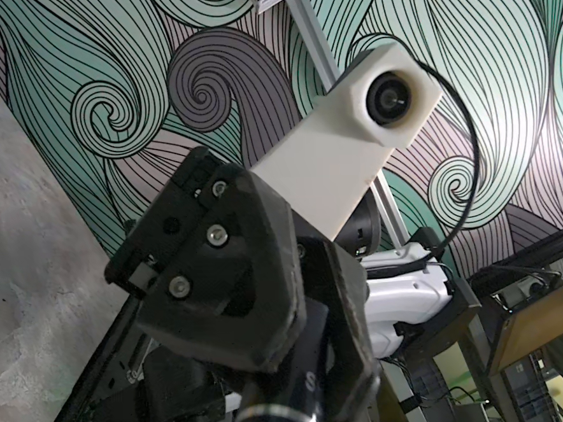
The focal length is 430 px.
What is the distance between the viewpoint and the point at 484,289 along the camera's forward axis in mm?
729

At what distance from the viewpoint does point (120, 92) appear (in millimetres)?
652

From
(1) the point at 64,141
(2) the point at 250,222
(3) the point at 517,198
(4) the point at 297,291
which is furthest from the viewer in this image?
(3) the point at 517,198

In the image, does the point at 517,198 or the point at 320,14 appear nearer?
the point at 320,14

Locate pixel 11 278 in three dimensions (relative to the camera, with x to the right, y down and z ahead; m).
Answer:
(-0.276, 0.065, 0.442)

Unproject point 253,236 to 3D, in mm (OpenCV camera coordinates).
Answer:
(-9, 8, 134)

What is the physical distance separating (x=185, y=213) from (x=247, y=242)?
1.74 inches

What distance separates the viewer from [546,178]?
70.9 centimetres

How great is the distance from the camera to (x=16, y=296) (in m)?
0.44

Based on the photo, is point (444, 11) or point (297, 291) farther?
point (444, 11)

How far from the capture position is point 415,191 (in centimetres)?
70.3

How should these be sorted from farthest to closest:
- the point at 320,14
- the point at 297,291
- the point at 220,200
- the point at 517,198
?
1. the point at 517,198
2. the point at 320,14
3. the point at 220,200
4. the point at 297,291

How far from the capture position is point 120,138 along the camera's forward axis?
67.0cm

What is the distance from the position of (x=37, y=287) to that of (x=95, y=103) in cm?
29.4

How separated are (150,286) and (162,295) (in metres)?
0.02

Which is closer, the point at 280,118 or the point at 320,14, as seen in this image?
the point at 320,14

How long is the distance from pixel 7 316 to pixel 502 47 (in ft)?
2.37

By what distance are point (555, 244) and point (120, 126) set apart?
0.74 meters

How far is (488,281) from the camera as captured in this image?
72.9 cm

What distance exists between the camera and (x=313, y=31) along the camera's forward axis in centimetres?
60.5

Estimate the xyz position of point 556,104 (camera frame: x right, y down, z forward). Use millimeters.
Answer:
(436, -158, 676)

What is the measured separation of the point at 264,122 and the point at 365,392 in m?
0.59

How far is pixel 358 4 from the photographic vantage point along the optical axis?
623 millimetres
